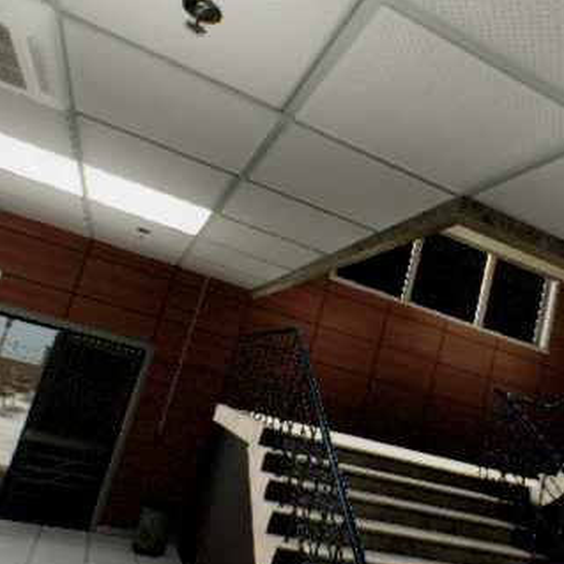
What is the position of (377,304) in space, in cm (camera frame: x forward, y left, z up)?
(817, -145, -35)

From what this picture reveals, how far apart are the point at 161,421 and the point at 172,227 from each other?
2857mm

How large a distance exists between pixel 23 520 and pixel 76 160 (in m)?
4.52

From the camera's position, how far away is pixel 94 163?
429 centimetres

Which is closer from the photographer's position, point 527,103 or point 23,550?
point 527,103

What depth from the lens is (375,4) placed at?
1.81 meters

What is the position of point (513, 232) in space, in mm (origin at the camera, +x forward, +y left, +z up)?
(2988, -1296, 273)

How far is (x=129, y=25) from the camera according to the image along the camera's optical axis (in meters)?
2.39

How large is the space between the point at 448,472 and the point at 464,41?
187 inches

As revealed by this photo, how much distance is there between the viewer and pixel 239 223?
470 cm

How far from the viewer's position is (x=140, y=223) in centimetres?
572

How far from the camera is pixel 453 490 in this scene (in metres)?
5.25

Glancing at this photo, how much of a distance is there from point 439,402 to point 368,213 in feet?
18.1

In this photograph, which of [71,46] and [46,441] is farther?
[46,441]

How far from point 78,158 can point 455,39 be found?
3.18m

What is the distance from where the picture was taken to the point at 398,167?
2850 millimetres

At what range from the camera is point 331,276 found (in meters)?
7.93

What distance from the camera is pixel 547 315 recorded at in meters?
9.02

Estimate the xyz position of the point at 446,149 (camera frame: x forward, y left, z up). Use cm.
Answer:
(250, -76, 60)

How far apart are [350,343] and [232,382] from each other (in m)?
1.74

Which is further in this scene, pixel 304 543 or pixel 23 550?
pixel 23 550

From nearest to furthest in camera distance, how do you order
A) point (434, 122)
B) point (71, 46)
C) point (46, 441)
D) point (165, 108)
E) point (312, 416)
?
point (434, 122) < point (71, 46) < point (165, 108) < point (46, 441) < point (312, 416)

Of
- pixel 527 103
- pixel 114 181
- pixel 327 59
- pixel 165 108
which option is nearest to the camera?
pixel 527 103
